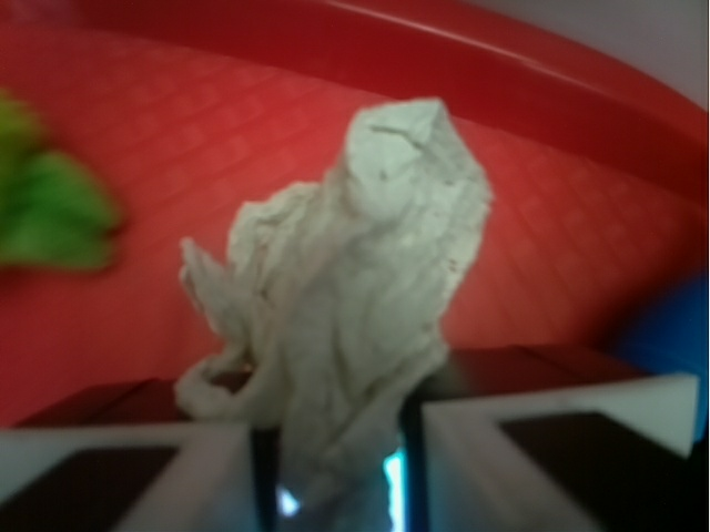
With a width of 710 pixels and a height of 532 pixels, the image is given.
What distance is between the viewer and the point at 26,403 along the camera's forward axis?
75mm

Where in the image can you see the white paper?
(355, 288)

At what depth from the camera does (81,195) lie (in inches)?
3.18

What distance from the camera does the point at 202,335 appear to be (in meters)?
0.081

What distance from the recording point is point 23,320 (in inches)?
3.09
